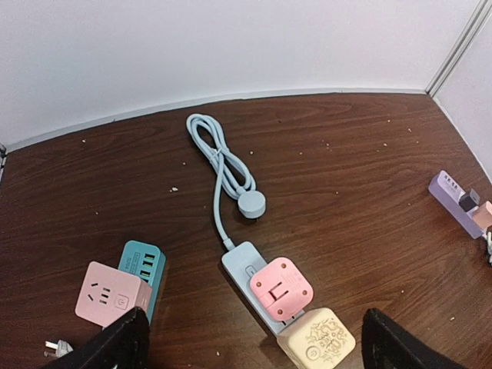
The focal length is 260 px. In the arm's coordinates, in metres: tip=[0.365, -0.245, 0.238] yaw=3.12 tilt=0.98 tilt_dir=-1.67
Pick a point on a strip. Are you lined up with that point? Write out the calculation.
Strip: at (240, 261)
Going straight down, the gripper lands at: (233, 331)
Error right in the image ≈ 0.005 m
Error up in the image ≈ 0.084 m
Image right, in the arm's axes = (cos(yaw), sin(yaw)) = (cos(3.12), sin(3.12)) = (-1.000, 0.022)
Image up, in the arm's axes = (-sin(yaw), cos(yaw)) = (-0.022, -1.000)
Move = error right × image right + error up × image up = 0.005 × (-1.000, 0.022) + 0.084 × (-0.022, -1.000) = (-0.007, -0.084) m
New position = tip + move = (0.365, -0.245) + (-0.007, -0.084) = (0.358, -0.329) m
Distance to move = √((-0.007)² + (-0.084)²) = 0.084 m
Lined up (within 0.02 m)? 0.084 ≥ 0.02, so no
